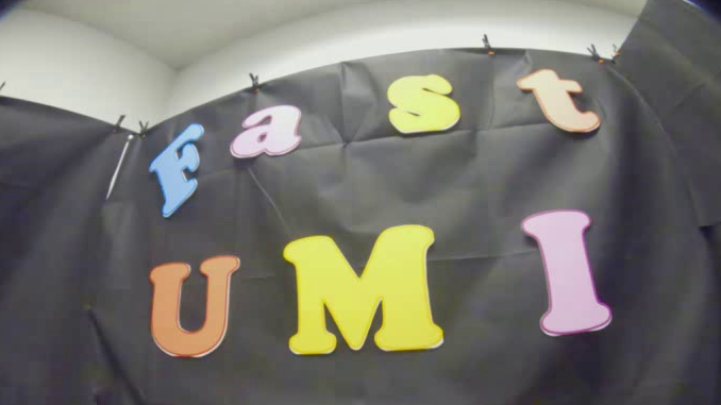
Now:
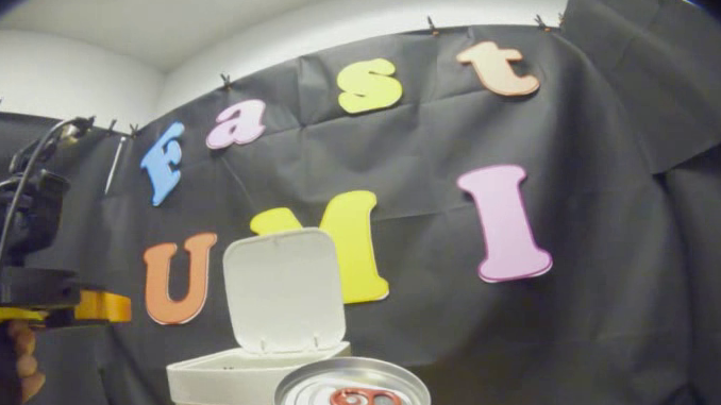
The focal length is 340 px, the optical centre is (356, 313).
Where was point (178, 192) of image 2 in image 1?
[193, 204]
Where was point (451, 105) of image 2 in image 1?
[511, 136]
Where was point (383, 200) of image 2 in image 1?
[439, 238]
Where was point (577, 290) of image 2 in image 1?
[624, 341]
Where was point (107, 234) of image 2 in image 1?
[108, 245]
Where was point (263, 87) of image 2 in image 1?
[298, 93]
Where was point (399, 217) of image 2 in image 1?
[456, 258]
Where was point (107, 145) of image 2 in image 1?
[113, 142]
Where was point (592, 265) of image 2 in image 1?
[639, 316]
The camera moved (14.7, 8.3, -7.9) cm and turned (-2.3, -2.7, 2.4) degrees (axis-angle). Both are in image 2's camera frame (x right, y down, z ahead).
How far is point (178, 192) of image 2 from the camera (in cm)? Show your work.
In image 1: (193, 204)
Lens distortion: too large to triangulate
Estimated depth ≈ 98.3 cm
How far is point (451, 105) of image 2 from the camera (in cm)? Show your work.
In image 1: (511, 136)
Lens distortion: too large to triangulate
Estimated depth ≈ 72.7 cm
